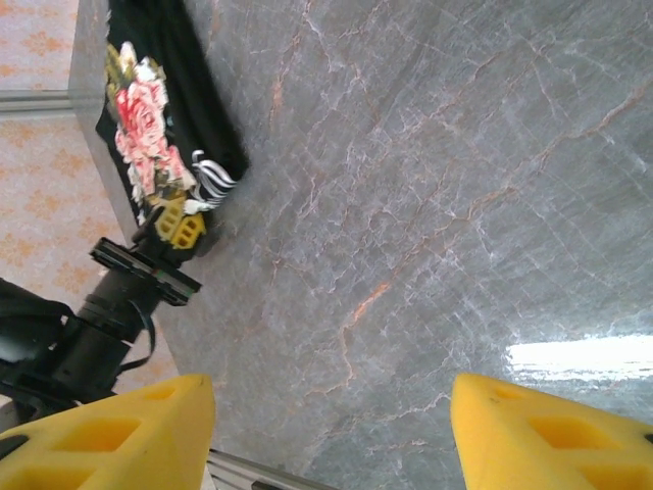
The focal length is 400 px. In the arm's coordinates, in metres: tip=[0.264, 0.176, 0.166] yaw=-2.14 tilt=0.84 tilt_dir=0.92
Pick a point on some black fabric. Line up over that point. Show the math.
Black fabric: at (155, 26)
Where the gripper would land: (567, 234)
Gap right in the image ≈ -0.353 m
Gap up in the image ≈ 0.114 m
Image right, in the arm's axes = (cos(yaw), sin(yaw)) = (cos(-2.14), sin(-2.14)) = (-0.539, -0.842)
Image up, in the arm's axes = (-sin(yaw), cos(yaw)) = (0.842, -0.539)
Move = gap right · image right + gap up · image up = -0.353 · (-0.539, -0.842) + 0.114 · (0.842, -0.539) = (0.286, 0.236) m
New position = tip + move = (0.264, 0.176) + (0.286, 0.236) = (0.550, 0.412) m
Distance to move = √(0.286² + 0.236²) = 0.371 m
Lined up to begin with (within 0.02 m)? 0.371 ≥ 0.02, so no
